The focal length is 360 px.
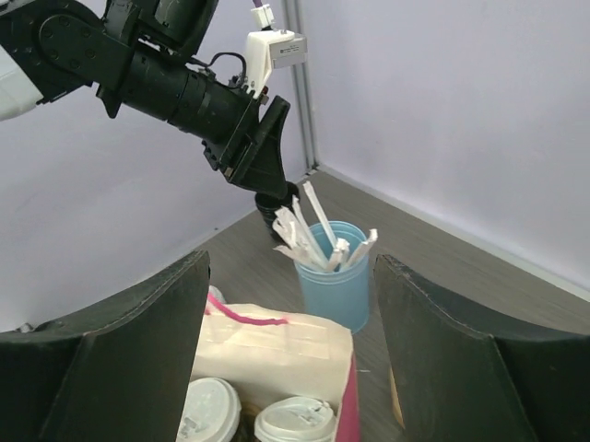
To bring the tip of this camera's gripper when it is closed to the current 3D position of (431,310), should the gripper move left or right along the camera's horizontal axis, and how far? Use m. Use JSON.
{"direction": "right", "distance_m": 0.036}

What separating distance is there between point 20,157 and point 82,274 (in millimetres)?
255

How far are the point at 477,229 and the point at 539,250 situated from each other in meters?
0.110

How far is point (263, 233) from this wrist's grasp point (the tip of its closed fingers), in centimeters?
63.4

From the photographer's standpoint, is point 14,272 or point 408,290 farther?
point 14,272

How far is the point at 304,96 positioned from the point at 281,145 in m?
0.130

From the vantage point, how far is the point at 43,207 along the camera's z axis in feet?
2.003

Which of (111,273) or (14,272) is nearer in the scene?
(14,272)

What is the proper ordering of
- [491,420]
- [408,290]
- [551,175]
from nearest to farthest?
[491,420] → [408,290] → [551,175]

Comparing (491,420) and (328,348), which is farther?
(328,348)

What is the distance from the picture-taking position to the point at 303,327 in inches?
11.80

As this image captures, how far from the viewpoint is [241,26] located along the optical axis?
0.697 metres

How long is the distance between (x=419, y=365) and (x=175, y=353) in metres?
0.072

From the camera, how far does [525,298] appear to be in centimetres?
57.4

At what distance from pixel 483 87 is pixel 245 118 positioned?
0.406 metres

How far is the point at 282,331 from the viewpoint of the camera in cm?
31.5

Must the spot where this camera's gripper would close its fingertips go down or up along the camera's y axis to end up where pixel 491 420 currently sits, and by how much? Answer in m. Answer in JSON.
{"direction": "down", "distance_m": 0.019}

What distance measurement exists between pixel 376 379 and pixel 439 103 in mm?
463

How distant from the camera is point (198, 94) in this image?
32.5 centimetres

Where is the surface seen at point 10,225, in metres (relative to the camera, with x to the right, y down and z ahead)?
(-0.472, 0.008, 0.590)

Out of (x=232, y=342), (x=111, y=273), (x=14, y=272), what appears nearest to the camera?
(x=232, y=342)

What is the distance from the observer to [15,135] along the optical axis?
0.542m

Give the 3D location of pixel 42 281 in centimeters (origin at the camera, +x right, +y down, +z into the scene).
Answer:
(-47.2, 11.3, 66.4)

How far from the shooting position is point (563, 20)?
0.437 meters

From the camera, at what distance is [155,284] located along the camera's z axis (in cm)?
10.5

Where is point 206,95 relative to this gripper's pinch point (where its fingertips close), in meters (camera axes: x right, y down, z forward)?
(-0.080, -0.133, 0.180)

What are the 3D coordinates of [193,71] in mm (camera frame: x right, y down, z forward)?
(-93, -135, 325)
